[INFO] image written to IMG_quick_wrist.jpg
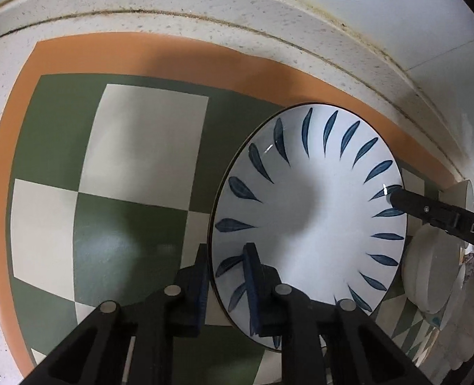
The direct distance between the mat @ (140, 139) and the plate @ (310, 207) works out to 12.9 centimeters.
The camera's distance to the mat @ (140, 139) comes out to 12.4 centimeters.
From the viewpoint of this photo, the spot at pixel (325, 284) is 15.6 centimeters away.
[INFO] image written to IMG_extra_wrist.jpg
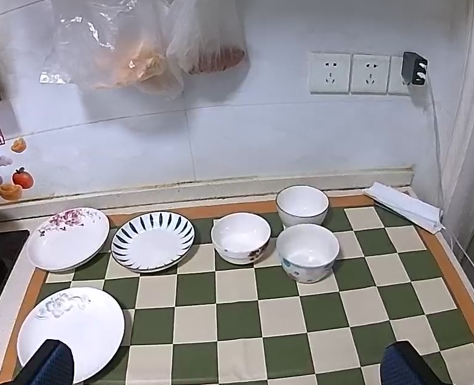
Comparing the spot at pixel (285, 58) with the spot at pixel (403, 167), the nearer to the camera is the spot at pixel (285, 58).
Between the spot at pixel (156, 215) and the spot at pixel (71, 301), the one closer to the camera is the spot at pixel (71, 301).
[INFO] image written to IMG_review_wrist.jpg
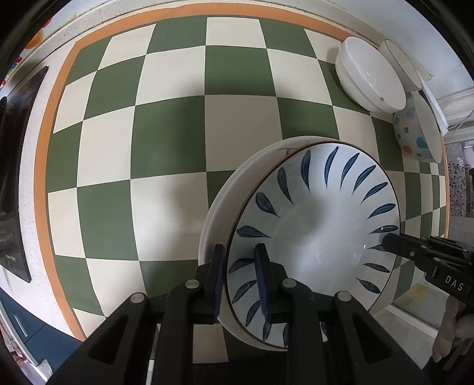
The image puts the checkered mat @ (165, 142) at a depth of 15.6 centimeters.
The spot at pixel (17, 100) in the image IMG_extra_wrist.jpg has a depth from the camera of 71.1 centimeters.
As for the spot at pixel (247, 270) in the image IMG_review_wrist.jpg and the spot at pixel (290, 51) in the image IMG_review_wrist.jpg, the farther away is the spot at pixel (290, 51) in the image IMG_review_wrist.jpg.
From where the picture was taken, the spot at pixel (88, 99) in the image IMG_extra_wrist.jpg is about 73.3 centimeters away.
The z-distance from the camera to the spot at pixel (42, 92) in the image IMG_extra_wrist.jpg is 70.9 centimeters.
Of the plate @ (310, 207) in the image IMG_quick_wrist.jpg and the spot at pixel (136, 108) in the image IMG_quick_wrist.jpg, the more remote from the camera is the plate @ (310, 207) in the image IMG_quick_wrist.jpg.
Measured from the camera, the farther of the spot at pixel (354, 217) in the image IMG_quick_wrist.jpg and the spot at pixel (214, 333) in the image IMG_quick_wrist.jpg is the spot at pixel (354, 217) in the image IMG_quick_wrist.jpg.
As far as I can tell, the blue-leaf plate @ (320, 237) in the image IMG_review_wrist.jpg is 15.8 centimeters from the camera.
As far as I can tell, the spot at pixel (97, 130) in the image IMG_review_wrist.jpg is 14.5 centimeters from the camera.
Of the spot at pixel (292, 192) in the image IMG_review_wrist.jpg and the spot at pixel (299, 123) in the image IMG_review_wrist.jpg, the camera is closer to the spot at pixel (292, 192) in the image IMG_review_wrist.jpg.
